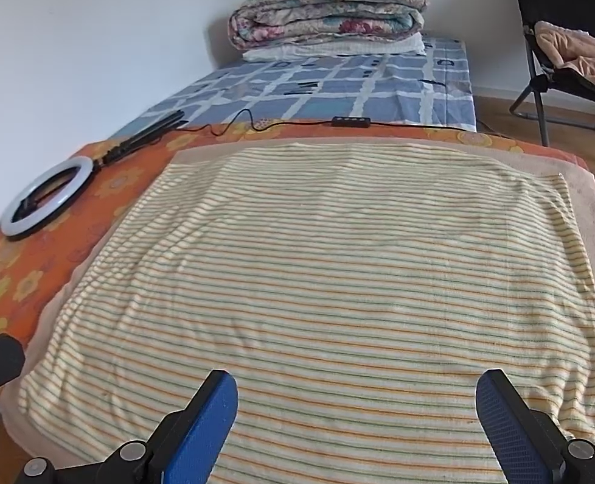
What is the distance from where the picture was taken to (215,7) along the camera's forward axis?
4.359ft

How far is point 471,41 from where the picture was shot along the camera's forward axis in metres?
1.422

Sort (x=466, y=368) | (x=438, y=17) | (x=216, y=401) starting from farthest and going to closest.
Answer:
(x=438, y=17) → (x=466, y=368) → (x=216, y=401)

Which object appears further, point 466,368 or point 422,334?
point 422,334

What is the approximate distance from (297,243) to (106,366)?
0.225 meters

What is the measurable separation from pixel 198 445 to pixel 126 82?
120.5 centimetres

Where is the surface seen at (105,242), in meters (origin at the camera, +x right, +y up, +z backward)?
(-0.264, 0.004, -0.465)

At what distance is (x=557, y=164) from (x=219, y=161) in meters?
0.496

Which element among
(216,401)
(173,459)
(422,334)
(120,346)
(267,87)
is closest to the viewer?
(173,459)

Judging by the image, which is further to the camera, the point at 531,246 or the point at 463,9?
the point at 463,9

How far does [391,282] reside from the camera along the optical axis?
323 mm

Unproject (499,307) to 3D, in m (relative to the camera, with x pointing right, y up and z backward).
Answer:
(0.171, -0.055, -0.282)

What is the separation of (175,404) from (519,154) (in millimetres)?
528

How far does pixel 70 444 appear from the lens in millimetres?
243

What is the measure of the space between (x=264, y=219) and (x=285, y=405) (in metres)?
0.225

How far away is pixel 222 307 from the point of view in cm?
33.4

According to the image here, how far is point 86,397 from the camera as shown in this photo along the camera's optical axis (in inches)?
11.13

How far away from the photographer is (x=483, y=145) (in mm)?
540

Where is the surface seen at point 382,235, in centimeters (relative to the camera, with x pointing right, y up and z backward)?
(8.5, 0.7, -36.9)

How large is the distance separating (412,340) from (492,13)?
66.98 inches

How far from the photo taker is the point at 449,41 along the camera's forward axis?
135.8 centimetres

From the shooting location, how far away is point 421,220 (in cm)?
38.0

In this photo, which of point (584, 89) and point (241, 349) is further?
point (584, 89)
